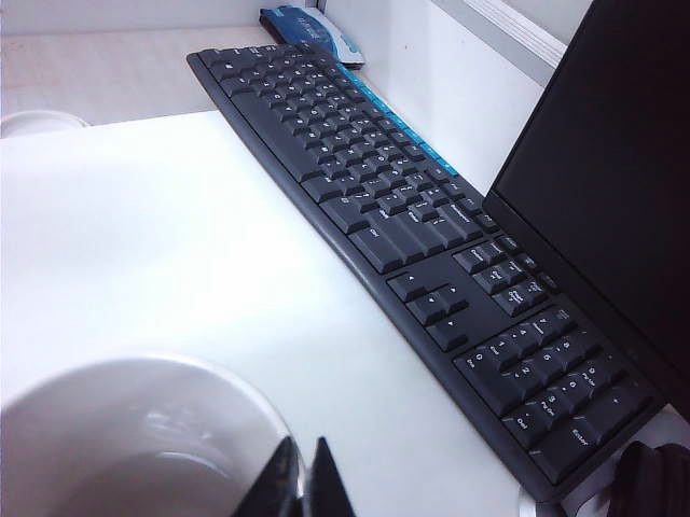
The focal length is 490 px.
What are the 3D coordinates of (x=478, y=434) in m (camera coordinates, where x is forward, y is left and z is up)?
(0.275, -0.071, -0.100)

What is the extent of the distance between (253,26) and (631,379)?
1.966ft

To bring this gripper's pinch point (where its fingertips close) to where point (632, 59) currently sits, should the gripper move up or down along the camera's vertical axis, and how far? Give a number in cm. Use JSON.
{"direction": "up", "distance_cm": 11.4}

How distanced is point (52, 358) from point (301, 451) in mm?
136

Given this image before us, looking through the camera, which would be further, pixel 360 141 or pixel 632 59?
pixel 360 141

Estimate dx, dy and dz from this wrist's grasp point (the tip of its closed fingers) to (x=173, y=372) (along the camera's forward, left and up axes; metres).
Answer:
(0.041, 0.040, 0.005)

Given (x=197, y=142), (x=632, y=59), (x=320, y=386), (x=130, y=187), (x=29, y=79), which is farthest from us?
(x=29, y=79)

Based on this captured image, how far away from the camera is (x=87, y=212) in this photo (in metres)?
0.320

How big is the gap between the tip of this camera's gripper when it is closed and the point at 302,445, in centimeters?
16.6

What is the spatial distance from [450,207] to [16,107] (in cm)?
39.8

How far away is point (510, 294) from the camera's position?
317 mm

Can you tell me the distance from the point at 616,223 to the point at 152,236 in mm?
265

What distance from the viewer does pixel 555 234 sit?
24.3cm

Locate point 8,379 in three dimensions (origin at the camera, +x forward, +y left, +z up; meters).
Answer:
(0.239, 0.167, -0.060)

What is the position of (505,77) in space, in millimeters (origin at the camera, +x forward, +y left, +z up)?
(458, -143, 167)

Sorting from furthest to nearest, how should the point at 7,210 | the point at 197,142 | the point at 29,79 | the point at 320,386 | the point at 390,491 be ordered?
the point at 29,79 → the point at 197,142 → the point at 7,210 → the point at 320,386 → the point at 390,491

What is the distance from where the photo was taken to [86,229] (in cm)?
31.0

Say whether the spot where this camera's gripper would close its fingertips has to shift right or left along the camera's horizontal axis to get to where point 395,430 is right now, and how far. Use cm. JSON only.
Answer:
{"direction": "right", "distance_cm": 3.3}

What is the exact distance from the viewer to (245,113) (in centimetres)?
39.4

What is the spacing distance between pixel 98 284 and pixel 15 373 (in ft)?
0.207

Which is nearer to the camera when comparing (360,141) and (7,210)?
(7,210)

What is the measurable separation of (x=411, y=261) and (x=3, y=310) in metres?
0.234

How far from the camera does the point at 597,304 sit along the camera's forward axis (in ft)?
0.760

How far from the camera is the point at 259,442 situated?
0.438 feet

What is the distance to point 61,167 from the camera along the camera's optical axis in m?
0.341

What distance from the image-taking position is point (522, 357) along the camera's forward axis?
28.6 centimetres

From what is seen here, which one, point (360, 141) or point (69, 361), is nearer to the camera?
point (69, 361)
